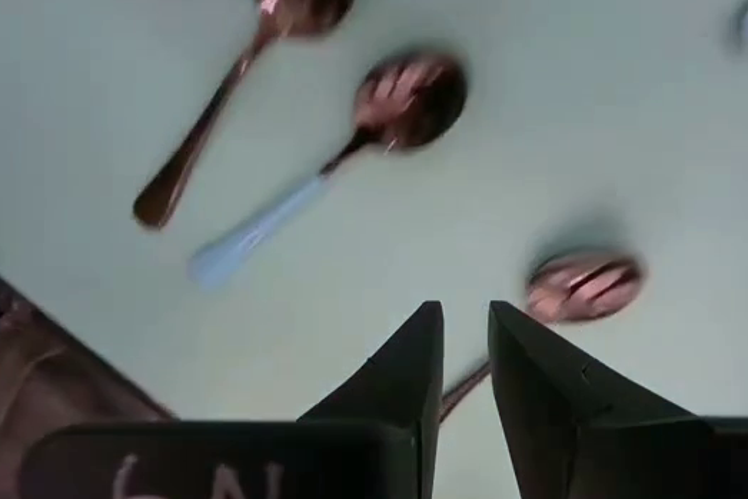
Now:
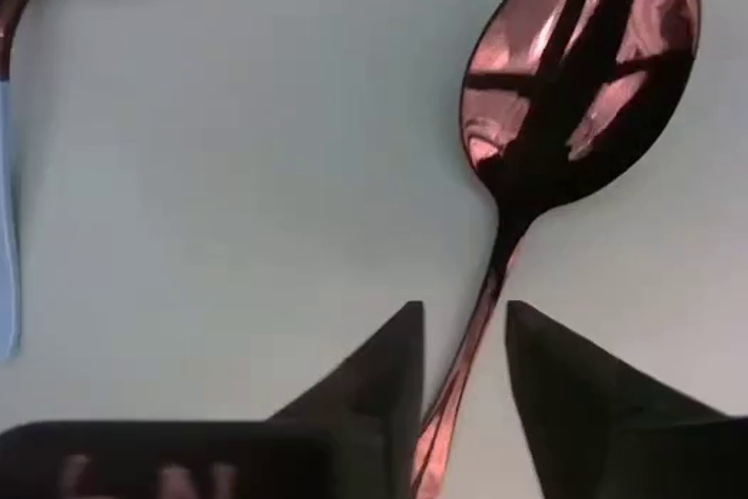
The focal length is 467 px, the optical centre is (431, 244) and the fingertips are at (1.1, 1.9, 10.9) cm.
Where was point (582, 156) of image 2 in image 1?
[598, 314]
